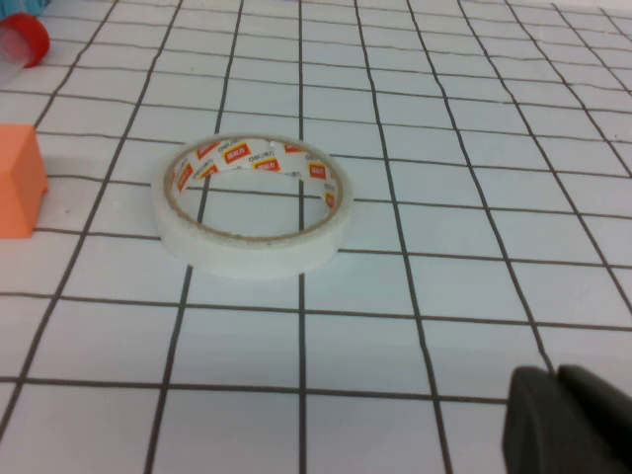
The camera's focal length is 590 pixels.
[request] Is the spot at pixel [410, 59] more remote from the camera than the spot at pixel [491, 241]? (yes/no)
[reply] Yes
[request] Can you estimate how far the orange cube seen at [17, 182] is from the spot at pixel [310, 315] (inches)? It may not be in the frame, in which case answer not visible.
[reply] They're about 5.1 inches apart.
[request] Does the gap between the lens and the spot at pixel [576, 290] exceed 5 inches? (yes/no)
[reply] Yes
